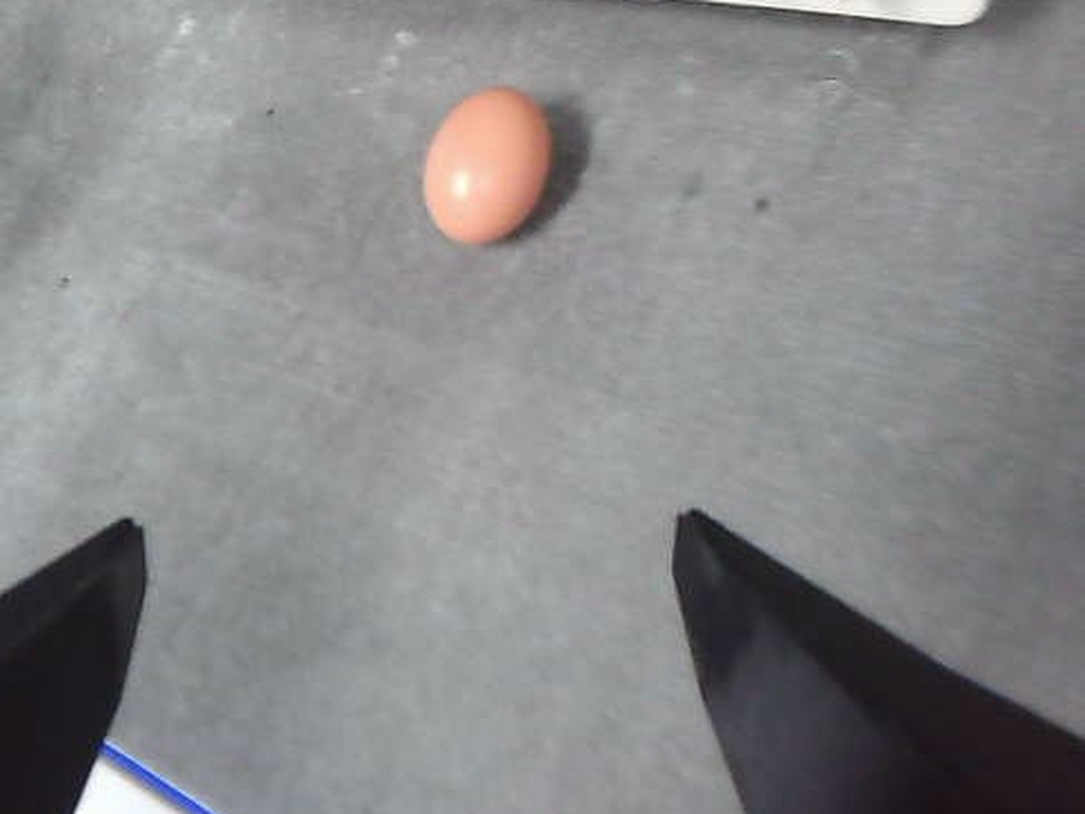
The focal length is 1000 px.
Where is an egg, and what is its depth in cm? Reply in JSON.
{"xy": [488, 159], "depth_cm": 34.4}
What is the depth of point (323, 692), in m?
0.34
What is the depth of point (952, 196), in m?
0.31
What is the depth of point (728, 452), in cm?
31.0
